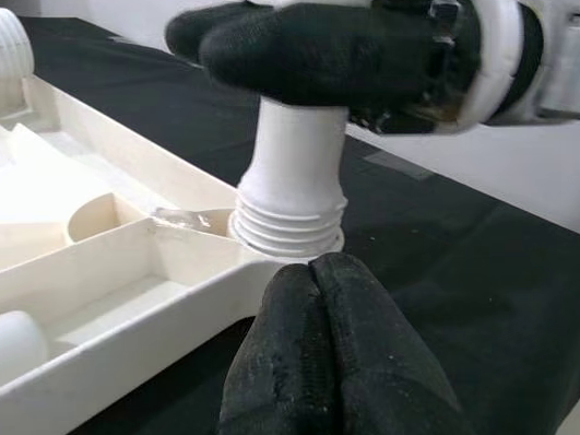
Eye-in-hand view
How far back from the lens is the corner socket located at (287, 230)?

About 20.3 centimetres.

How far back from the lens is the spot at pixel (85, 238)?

About 21.5 centimetres.

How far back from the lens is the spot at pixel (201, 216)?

About 22.1 centimetres.

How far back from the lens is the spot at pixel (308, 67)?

About 12.9 centimetres.

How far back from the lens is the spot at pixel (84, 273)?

About 20.1 centimetres.

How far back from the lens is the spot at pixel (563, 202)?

About 38.2 centimetres.

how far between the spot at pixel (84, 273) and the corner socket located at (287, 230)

About 9.5 centimetres.

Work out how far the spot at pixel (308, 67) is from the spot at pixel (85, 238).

About 14.6 centimetres.

